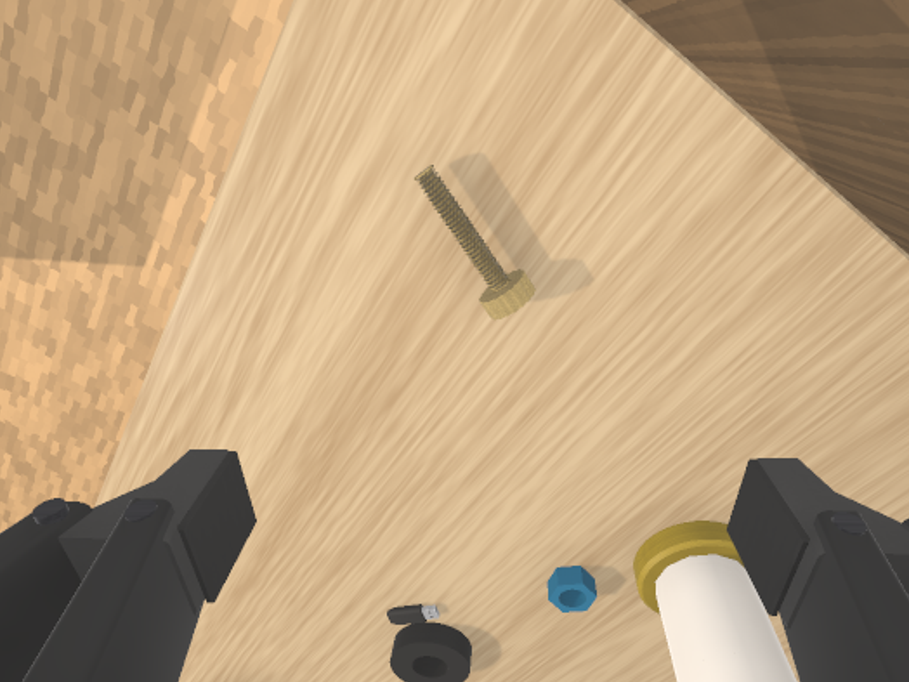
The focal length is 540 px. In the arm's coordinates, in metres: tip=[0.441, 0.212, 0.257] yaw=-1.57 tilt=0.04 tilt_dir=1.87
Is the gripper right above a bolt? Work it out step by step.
Bolt: at (502, 287)
Spot straight below the gripper: (508, 222)
Gap right in the image ≈ -0.002 m
Gap up in the image ≈ -0.029 m
Image right, in the arm's axes = (cos(yaw), sin(yaw)) = (cos(-1.57), sin(-1.57)) = (0.001, -1.000)
Image up, in the arm's axes = (-sin(yaw), cos(yaw)) = (1.000, 0.001)
Move = gap right × image right + gap up × image up = -0.002 × (0.001, -1.000) + (-0.029) × (1.000, 0.001) = (-0.029, 0.002) m
Goal = tip + move = (0.441, 0.212) + (-0.029, 0.002) = (0.412, 0.214) m
Length of the move = √((-0.029)² + 0.002²) = 0.029 m
Lined up (within 0.02 m)? 0.029 ≥ 0.02, so no
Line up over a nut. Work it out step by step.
Nut: at (571, 580)
Spot straight below the gripper: (508, 222)
Gap right in the image ≈ 0.056 m
Gap up in the image ≈ -0.264 m
Image right, in the arm's axes = (cos(yaw), sin(yaw)) = (cos(-1.57), sin(-1.57)) = (0.001, -1.000)
Image up, in the arm's axes = (-sin(yaw), cos(yaw)) = (1.000, 0.001)
Move = gap right × image right + gap up × image up = 0.056 × (0.001, -1.000) + (-0.264) × (1.000, 0.001) = (-0.264, -0.056) m
Goal = tip + move = (0.441, 0.212) + (-0.264, -0.056) = (0.177, 0.156) m
Length of the move = √((-0.264)² + (-0.056)²) = 0.270 m
Lined up before the move (within 0.02 m)? 0.270 ≥ 0.02, so no
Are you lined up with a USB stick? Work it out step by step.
USB stick: at (411, 615)
Spot straight below the gripper: (508, 222)
Gap right in the image ≈ -0.070 m
Gap up in the image ≈ -0.326 m
Image right, in the arm's axes = (cos(yaw), sin(yaw)) = (cos(-1.57), sin(-1.57)) = (0.001, -1.000)
Image up, in the arm's axes = (-sin(yaw), cos(yaw)) = (1.000, 0.001)
Move = gap right × image right + gap up × image up = -0.070 × (0.001, -1.000) + (-0.326) × (1.000, 0.001) = (-0.326, 0.070) m
Goal = tip + move = (0.441, 0.212) + (-0.326, 0.070) = (0.115, 0.282) m
Length of the move = √((-0.326)² + 0.070²) = 0.333 m
Lined up (within 0.02 m)? 0.333 ≥ 0.02, so no
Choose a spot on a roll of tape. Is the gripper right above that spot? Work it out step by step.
Roll of tape: at (436, 644)
Spot straight below the gripper: (508, 222)
Gap right in the image ≈ -0.049 m
Gap up in the image ≈ -0.347 m
Image right, in the arm's axes = (cos(yaw), sin(yaw)) = (cos(-1.57), sin(-1.57)) = (0.001, -1.000)
Image up, in the arm's axes = (-sin(yaw), cos(yaw)) = (1.000, 0.001)
Move = gap right × image right + gap up × image up = -0.049 × (0.001, -1.000) + (-0.347) × (1.000, 0.001) = (-0.347, 0.049) m
Goal = tip + move = (0.441, 0.212) + (-0.347, 0.049) = (0.094, 0.261) m
Length of the move = √((-0.347)² + 0.049²) = 0.350 m
Lined up (within 0.02 m)? 0.350 ≥ 0.02, so no
